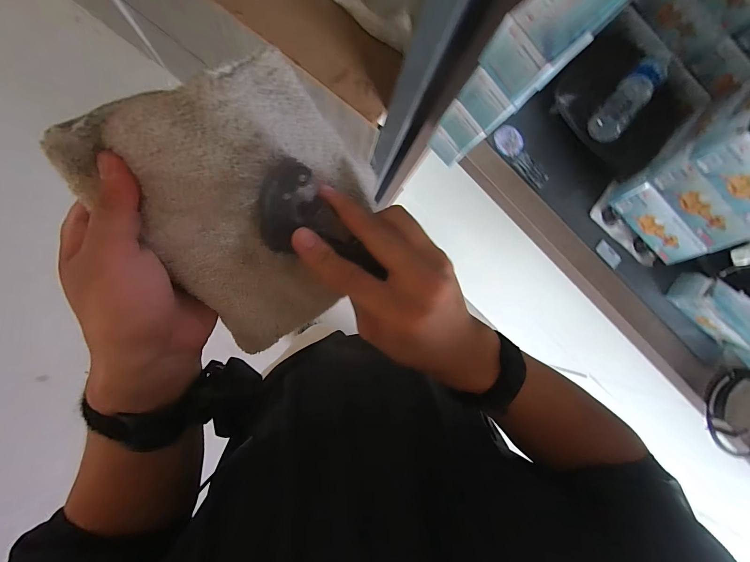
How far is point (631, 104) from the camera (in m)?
0.635
